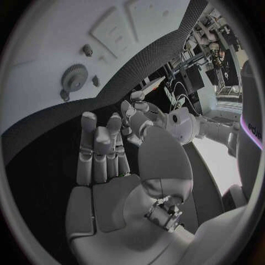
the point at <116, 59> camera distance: 17.0 cm
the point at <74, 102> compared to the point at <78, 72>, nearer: the point at <78, 72>
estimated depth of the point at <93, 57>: 11.2 cm
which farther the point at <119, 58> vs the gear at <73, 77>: the point at <119, 58>
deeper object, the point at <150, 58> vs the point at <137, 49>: the point at <150, 58>
